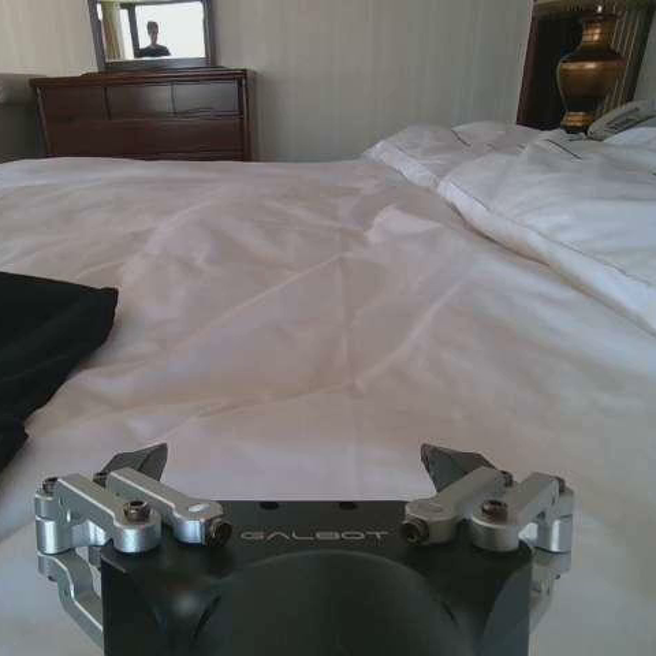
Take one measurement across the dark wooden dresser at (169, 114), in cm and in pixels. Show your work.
Real size: about 113.3 cm
Endpoints: (40, 114), (249, 114)
Apparent size = 249 - 40 = 209 px
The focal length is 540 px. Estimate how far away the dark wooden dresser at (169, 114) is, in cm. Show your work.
Depth = focal length * real size / apparent size = 540 * 113.3 / 209 = 292.7 cm
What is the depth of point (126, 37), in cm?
307.8
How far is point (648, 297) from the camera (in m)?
0.41
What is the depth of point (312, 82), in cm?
315.2
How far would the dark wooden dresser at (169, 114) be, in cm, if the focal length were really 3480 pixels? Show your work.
Depth = focal length * real size / apparent size = 3480 * 113.3 / 209 = 1886.5 cm
